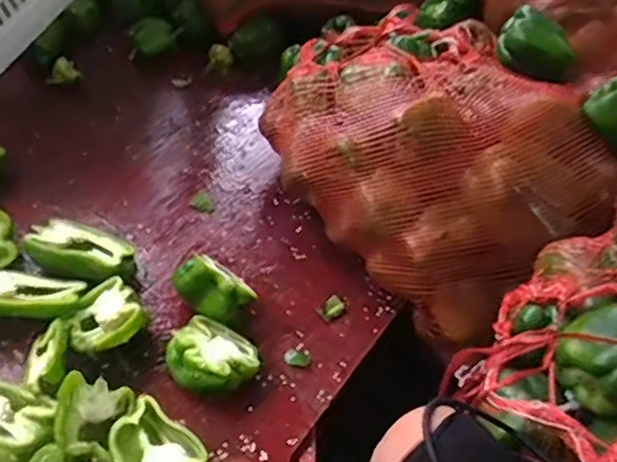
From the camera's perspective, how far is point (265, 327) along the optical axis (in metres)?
0.73

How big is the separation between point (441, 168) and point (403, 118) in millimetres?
70

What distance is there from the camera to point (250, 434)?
63.8 centimetres

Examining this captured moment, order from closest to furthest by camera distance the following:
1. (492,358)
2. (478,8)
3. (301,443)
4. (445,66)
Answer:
1. (492,358)
2. (301,443)
3. (445,66)
4. (478,8)

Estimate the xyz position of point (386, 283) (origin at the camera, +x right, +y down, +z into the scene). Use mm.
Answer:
(93, 64, 769)

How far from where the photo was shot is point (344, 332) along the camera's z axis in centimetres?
74.1

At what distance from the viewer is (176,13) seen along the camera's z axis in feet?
3.57

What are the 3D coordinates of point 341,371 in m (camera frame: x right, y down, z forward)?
(0.036, 0.156, 0.698)

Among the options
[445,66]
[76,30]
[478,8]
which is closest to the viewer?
[445,66]

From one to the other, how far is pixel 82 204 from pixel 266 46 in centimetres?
41.9

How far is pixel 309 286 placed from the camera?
2.574 feet

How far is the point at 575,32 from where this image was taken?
3.684 ft

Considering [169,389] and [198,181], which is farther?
[198,181]

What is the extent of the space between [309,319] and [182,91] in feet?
1.58

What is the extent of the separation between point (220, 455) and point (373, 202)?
31.4cm

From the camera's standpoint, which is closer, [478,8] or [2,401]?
[2,401]

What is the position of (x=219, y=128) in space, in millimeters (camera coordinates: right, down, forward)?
(-134, -152, 977)

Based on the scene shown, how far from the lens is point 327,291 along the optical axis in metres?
0.78

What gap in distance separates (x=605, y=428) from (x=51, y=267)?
0.58 meters

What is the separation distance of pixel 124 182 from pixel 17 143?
161 mm

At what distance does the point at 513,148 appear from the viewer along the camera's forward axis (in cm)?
71.7

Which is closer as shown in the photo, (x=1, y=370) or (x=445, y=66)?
(x=1, y=370)

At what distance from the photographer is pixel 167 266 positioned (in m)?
0.79
